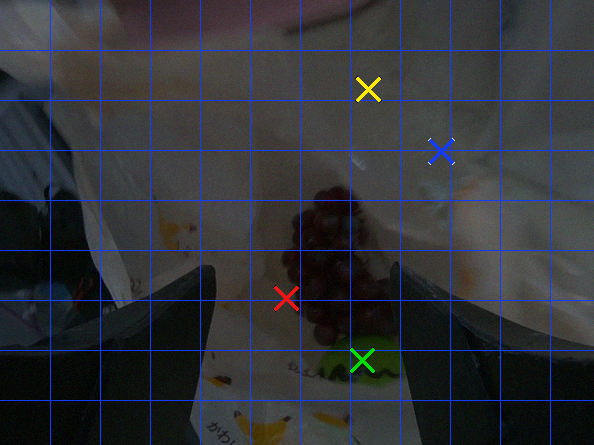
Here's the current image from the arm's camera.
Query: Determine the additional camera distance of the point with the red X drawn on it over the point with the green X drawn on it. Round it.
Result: about 7 centimeters
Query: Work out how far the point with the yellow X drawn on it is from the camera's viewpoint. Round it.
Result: about 38 centimeters
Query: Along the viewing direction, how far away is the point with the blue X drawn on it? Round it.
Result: about 35 centimeters
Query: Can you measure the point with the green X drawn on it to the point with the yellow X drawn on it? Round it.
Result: about 27 centimeters
